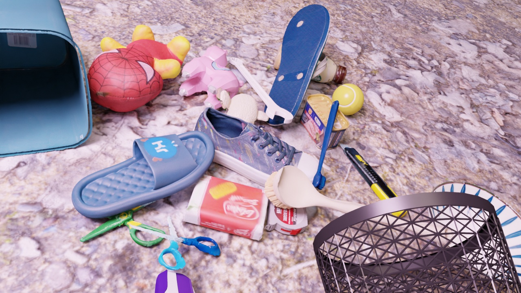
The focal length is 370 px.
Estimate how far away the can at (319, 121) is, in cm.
71.6
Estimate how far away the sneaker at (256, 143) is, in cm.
61.4
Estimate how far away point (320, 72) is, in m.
0.819
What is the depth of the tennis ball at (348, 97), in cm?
78.0
